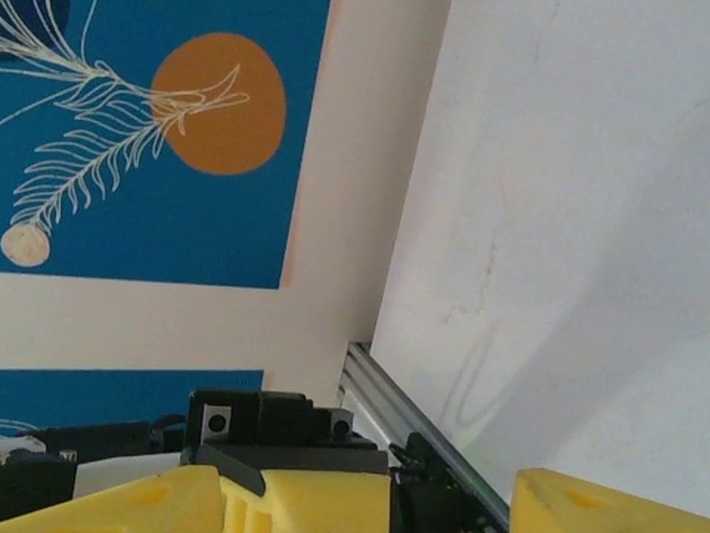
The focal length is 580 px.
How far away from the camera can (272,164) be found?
0.731 m

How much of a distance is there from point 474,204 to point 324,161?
8.90 inches

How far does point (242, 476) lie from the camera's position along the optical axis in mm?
150

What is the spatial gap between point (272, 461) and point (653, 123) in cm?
40.4

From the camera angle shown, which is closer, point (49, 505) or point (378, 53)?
point (49, 505)

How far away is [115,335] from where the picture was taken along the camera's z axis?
725mm

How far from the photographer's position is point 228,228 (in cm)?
73.6

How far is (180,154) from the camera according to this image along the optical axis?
2.250ft

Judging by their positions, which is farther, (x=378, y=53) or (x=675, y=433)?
(x=378, y=53)

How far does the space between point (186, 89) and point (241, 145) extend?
0.291 feet

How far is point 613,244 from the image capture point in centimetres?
45.5

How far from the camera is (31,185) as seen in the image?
63.6 cm

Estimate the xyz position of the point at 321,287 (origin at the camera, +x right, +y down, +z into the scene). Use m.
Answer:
(-0.048, 0.029, 0.813)

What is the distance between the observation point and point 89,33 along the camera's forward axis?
2.006ft

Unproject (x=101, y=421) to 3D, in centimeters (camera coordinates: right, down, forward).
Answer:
(-33.4, 20.4, 75.4)

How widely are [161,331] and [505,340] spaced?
0.438 m

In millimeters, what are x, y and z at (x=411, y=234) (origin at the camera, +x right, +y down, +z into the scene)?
(71, -41, 735)

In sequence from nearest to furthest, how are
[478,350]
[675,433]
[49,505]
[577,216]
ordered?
[49,505] < [675,433] < [577,216] < [478,350]

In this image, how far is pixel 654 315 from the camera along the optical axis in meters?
0.416

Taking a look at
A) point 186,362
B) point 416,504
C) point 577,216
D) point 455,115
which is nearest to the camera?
point 577,216

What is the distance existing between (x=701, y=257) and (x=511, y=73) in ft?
0.924

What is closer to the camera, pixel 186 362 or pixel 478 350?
pixel 478 350

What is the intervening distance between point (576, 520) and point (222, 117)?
26.74 inches
